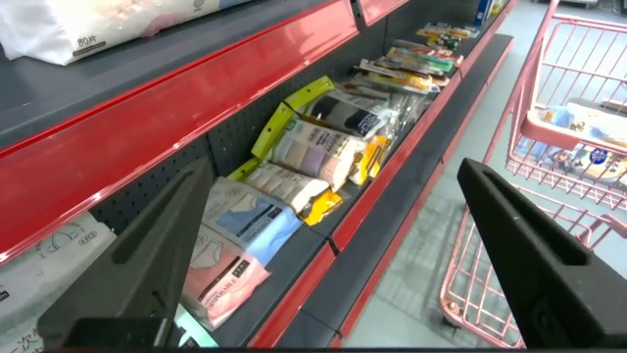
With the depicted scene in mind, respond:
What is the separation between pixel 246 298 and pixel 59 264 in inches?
10.12

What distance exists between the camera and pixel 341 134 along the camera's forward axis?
711 millimetres

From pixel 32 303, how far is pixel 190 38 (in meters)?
0.387

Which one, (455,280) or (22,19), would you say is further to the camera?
(455,280)

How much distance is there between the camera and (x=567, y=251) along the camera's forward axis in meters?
0.088

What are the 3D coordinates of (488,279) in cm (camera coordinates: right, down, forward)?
(59.2, 33.1, 108.1)

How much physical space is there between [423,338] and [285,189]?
0.685 m

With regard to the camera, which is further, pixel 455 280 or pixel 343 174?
pixel 455 280

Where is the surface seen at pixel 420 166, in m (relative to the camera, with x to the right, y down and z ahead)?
(0.441, -0.061, 1.311)

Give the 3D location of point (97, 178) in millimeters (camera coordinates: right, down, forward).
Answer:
(-113, -1, 170)

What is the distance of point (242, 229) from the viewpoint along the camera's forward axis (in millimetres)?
576

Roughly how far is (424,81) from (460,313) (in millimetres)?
709

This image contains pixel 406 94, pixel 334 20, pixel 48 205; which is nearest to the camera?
pixel 48 205

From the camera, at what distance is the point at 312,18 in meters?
0.279

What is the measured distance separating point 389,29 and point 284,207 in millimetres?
916

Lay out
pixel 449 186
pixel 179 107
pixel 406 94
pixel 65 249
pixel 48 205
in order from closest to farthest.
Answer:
1. pixel 48 205
2. pixel 179 107
3. pixel 65 249
4. pixel 406 94
5. pixel 449 186

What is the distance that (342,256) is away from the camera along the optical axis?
1.021 metres

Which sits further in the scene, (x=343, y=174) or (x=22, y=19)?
(x=343, y=174)

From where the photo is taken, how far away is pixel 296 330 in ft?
2.856

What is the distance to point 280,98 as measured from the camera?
0.811m

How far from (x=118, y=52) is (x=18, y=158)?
0.098 metres

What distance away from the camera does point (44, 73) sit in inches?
7.57

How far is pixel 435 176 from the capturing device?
4.341 feet
